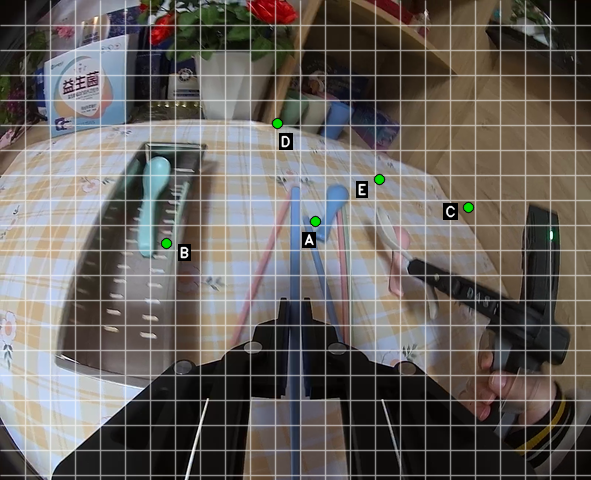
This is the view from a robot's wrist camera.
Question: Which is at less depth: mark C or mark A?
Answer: mark A

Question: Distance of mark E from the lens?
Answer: roughly 46.0 centimeters

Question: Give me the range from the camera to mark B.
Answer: roughly 20.9 centimeters

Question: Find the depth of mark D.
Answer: roughly 46.5 centimeters

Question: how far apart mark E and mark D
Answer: roughly 26.1 centimeters

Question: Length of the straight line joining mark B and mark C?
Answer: roughly 71.6 centimeters

